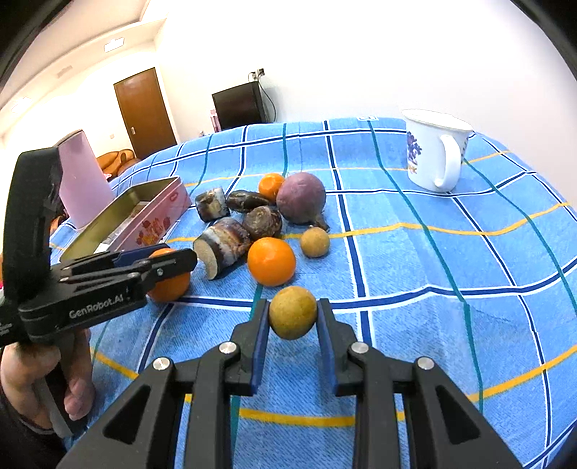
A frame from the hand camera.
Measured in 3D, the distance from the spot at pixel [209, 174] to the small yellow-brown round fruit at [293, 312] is 34.8 cm.
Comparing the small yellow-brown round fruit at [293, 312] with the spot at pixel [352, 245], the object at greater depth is the spot at pixel [352, 245].
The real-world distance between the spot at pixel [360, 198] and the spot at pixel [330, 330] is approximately 19.1 cm.
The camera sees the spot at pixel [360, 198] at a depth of 24.3 cm.
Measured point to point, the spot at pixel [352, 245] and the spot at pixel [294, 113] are 164.7 cm apart.
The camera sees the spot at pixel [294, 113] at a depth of 147.4 cm.
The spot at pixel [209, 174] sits 37.1 cm from the camera.
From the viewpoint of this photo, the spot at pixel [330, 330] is 8.9 cm away.
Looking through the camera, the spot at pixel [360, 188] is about 26.2 cm away.
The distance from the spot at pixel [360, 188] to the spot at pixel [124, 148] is 456.5 cm.
